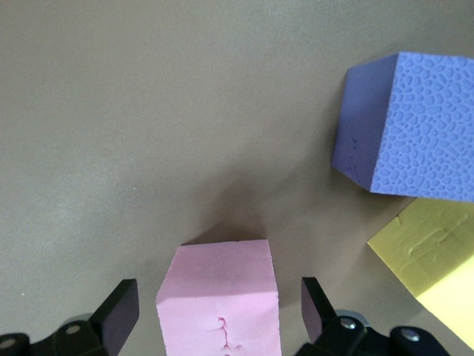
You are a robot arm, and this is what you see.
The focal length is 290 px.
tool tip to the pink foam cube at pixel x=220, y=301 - 2cm.
